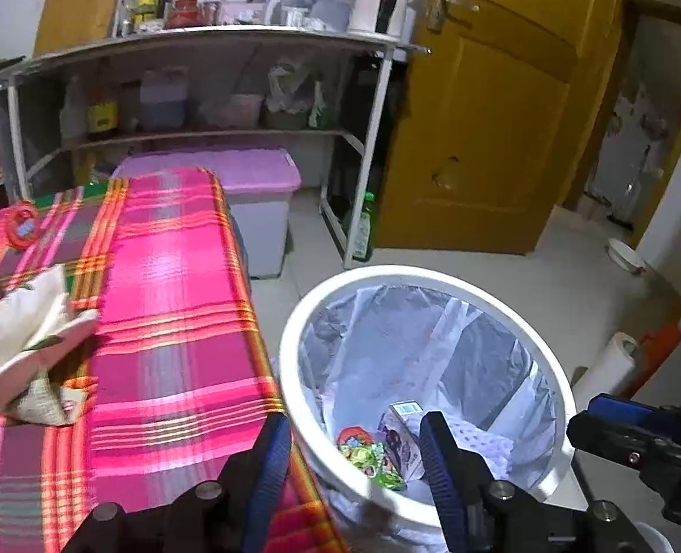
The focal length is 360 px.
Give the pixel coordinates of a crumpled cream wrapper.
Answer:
(19, 339)

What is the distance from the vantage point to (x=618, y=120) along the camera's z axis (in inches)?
82.15

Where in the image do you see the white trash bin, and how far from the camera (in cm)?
(424, 280), 34.6 cm

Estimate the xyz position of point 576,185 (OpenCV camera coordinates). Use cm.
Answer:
(180.9, -78.0, 231.8)

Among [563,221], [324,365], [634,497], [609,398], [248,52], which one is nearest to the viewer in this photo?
[609,398]

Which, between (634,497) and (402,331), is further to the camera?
(634,497)

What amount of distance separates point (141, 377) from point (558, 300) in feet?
4.86

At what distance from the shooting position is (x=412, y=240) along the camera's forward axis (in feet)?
4.32

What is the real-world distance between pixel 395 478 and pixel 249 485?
27.5 centimetres

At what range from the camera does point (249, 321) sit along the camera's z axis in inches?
8.84

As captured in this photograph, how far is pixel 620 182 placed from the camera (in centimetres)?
247.0

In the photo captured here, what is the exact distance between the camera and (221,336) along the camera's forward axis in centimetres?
20.9

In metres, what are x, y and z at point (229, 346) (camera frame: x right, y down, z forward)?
(-0.066, 0.040, 0.203)

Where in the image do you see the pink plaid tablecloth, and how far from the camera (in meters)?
(174,339), 0.200 meters

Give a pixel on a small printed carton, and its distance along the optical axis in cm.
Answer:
[400, 438], 33.1 cm

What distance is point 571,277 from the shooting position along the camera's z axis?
57.90 inches

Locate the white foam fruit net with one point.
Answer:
(486, 441)

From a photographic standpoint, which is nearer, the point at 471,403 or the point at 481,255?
the point at 471,403

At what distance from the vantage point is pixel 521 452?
0.25 metres

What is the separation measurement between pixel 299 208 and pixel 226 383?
53.86 inches

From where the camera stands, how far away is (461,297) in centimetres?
34.4

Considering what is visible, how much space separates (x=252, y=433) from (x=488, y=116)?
1.25m
